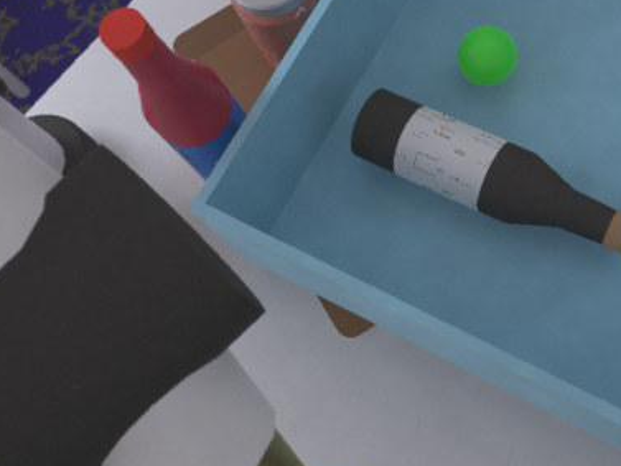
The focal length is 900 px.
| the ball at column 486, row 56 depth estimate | 712 mm. |
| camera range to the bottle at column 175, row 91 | 625 mm. |
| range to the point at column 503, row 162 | 665 mm. |
